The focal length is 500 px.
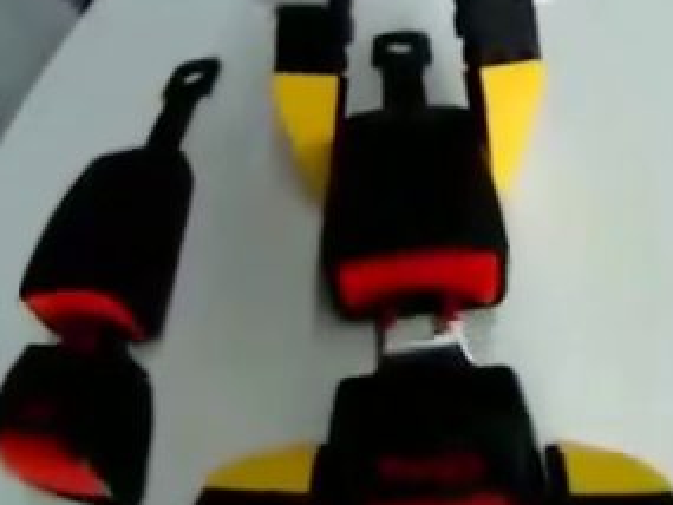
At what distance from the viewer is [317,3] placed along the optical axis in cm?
13.8

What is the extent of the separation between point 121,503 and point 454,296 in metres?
0.115

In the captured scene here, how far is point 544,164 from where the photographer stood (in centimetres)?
17.5

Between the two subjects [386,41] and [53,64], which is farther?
[53,64]

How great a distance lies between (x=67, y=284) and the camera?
5.62 inches

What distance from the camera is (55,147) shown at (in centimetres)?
24.0

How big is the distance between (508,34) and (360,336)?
0.103 meters

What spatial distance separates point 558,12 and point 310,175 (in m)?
0.179

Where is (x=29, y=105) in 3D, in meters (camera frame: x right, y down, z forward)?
(-0.209, -0.093, 0.278)

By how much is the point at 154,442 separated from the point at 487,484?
0.331ft

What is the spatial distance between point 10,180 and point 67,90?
7.3cm

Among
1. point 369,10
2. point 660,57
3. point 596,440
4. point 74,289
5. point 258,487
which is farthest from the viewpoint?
point 369,10

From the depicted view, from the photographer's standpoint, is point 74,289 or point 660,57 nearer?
point 74,289

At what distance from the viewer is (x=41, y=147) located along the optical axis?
0.244 metres

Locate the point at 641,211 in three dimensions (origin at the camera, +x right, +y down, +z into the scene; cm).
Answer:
(10.9, -1.5, 15.5)

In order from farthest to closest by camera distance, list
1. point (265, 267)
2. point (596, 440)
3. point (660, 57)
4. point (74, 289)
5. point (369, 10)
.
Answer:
point (369, 10), point (660, 57), point (265, 267), point (74, 289), point (596, 440)

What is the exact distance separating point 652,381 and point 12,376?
197mm

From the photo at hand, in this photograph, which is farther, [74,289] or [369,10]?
[369,10]

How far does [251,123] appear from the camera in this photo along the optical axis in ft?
0.704

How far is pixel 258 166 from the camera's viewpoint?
0.198 m

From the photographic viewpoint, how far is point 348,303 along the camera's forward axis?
5.50 inches

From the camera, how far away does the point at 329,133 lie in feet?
0.519

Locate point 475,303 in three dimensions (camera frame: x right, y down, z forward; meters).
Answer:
(0.039, 0.015, 0.137)
